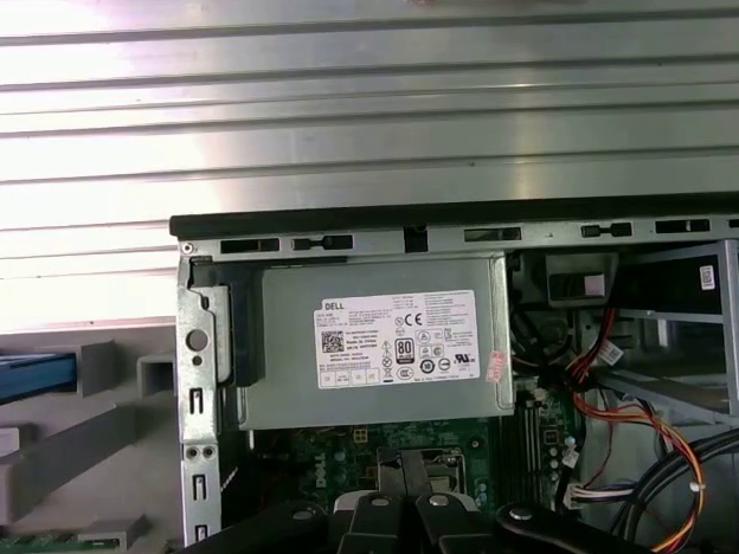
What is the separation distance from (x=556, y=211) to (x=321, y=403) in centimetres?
14.1

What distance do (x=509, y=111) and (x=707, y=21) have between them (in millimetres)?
188

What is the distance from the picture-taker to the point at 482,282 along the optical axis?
22.4 cm

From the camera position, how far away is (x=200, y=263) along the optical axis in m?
0.21

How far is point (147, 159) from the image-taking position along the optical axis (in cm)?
38.6

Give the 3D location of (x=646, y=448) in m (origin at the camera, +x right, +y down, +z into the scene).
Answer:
(0.208, 0.128, 0.344)

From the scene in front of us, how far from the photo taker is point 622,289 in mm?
318

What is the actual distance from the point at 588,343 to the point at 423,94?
0.24 m

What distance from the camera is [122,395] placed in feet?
1.21

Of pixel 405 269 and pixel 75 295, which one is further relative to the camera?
pixel 75 295

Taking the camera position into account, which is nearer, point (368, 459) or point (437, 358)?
point (437, 358)

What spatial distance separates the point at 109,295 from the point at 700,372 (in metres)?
0.46

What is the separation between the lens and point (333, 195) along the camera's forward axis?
0.39m

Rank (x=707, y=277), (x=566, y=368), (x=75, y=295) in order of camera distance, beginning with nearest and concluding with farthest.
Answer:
1. (x=707, y=277)
2. (x=566, y=368)
3. (x=75, y=295)

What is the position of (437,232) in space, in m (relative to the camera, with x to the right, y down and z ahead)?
(0.031, -0.020, 0.215)

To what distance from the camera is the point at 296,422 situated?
0.722ft

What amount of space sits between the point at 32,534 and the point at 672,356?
0.52 meters

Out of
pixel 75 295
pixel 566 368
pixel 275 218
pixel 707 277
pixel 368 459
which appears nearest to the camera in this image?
pixel 275 218

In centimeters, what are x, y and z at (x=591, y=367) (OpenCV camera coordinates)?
(16.3, 6.7, 34.0)

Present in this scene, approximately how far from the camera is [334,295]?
223 millimetres

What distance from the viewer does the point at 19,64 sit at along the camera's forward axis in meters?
0.39

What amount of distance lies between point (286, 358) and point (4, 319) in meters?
0.30
